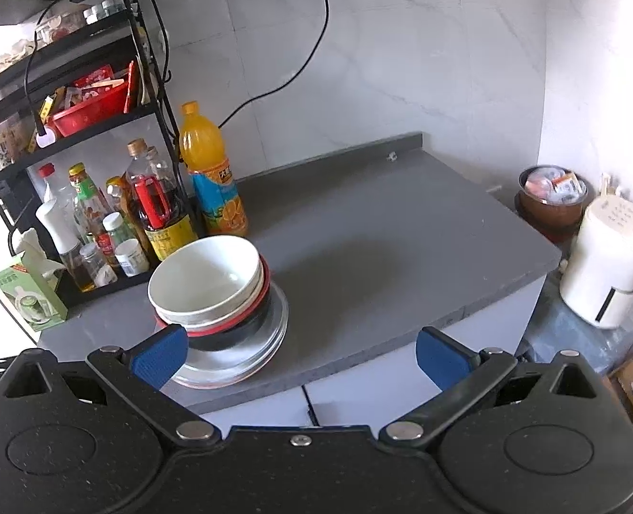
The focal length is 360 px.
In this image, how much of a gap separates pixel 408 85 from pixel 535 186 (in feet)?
1.623

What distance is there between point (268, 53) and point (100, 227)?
0.500 m

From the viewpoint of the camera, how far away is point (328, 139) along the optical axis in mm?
824

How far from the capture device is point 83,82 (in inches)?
21.00

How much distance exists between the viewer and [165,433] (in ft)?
0.177

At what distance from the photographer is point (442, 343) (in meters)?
0.109

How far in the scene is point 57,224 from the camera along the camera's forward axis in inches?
21.04

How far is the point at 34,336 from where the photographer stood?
0.874 m

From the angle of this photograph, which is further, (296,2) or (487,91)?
(487,91)

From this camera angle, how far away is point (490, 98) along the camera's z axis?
88.9 cm

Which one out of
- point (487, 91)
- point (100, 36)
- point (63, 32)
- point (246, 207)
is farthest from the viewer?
point (487, 91)

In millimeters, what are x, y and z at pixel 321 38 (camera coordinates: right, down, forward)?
(15, -464, 654)

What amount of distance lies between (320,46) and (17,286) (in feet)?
2.630

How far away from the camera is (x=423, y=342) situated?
0.404 ft

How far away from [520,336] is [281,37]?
823 mm

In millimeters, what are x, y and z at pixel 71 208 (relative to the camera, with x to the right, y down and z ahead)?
(-506, -95, 601)

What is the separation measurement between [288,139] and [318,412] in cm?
58.7

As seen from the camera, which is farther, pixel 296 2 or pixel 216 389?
pixel 296 2

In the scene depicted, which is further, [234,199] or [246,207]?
[246,207]

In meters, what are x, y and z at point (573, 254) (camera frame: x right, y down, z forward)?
(0.616, 0.001, 0.688)

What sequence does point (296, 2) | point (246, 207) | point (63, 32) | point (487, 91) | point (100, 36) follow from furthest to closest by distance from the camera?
point (487, 91), point (246, 207), point (296, 2), point (100, 36), point (63, 32)

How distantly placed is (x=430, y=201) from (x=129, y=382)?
0.712 meters

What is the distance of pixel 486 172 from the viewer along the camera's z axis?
1052 millimetres
